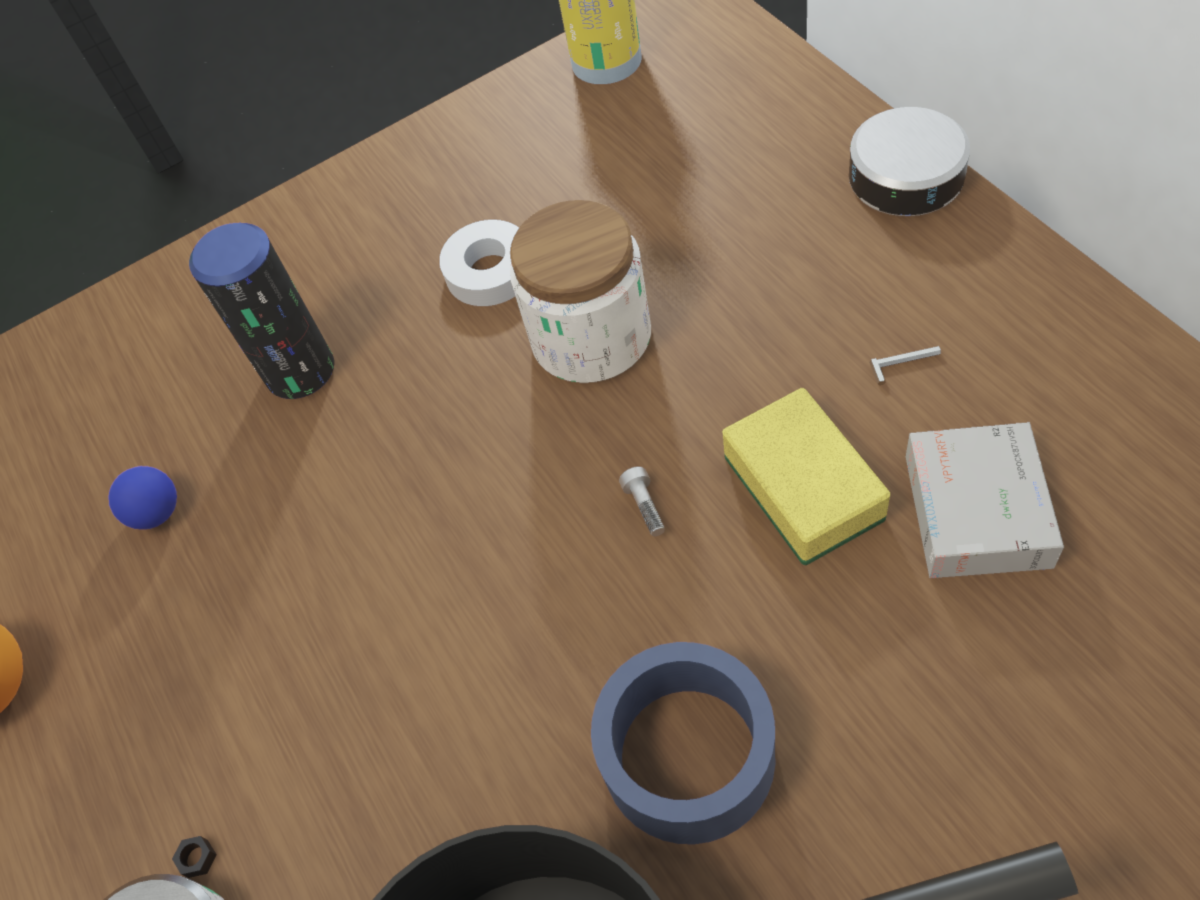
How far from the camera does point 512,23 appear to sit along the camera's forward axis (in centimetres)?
241.2

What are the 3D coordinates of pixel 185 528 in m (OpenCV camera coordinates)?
(-0.284, 0.054, 0.770)

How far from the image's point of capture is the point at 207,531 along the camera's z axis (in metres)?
0.766

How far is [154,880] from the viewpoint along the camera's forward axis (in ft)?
1.996

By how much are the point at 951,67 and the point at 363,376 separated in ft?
1.991

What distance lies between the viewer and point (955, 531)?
2.165ft

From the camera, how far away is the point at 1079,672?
0.636 m

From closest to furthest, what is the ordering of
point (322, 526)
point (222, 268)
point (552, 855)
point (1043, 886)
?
point (1043, 886), point (552, 855), point (222, 268), point (322, 526)

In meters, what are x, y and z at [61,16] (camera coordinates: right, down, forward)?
(-0.952, -0.766, 1.989)

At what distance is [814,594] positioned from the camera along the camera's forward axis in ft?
2.239

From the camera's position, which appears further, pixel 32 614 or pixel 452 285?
pixel 452 285

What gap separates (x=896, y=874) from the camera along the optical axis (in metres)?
0.592

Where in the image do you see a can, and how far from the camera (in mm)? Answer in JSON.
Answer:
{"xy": [908, 161], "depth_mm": 813}

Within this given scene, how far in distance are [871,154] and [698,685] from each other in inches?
16.37

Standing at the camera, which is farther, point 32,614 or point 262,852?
point 32,614

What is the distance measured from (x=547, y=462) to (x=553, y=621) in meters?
0.116

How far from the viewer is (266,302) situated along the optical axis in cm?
73.1

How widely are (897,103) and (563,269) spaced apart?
56.6 centimetres

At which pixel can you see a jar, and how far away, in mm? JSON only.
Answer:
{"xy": [580, 290], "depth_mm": 707}
